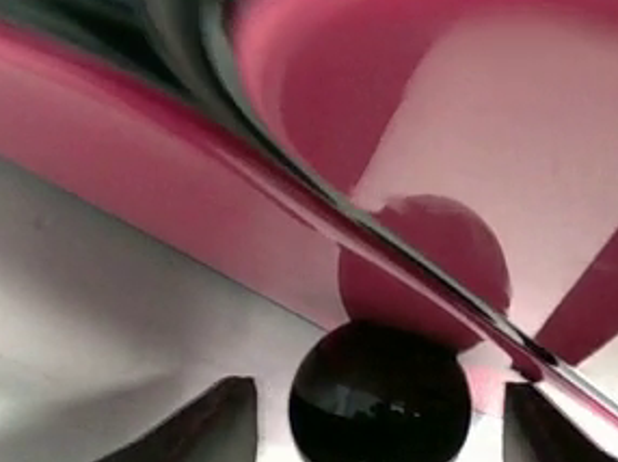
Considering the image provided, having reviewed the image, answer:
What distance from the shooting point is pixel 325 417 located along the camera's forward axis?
0.13 metres

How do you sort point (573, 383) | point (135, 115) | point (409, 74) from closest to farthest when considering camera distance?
1. point (409, 74)
2. point (135, 115)
3. point (573, 383)

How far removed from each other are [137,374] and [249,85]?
0.08 metres

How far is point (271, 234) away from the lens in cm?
11.6

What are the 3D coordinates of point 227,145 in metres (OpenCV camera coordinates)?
(-0.009, -0.009, 0.095)

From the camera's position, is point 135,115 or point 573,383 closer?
point 135,115

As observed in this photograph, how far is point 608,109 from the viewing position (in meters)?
0.06

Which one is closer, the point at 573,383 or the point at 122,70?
the point at 122,70

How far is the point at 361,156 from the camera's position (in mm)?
85

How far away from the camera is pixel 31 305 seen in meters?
0.13

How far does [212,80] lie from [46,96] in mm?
25

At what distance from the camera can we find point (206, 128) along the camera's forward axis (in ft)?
0.31

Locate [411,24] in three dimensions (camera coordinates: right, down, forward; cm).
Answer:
(0.8, -1.6, 6.6)

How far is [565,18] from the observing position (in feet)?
0.19

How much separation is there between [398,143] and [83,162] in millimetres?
51

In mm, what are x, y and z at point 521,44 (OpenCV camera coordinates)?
(16, -14, 63)

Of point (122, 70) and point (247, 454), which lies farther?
point (247, 454)

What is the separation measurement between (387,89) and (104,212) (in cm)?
7.2

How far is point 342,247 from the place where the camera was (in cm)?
10.9

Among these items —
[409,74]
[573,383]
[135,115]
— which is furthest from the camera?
[573,383]

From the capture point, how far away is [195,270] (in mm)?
150
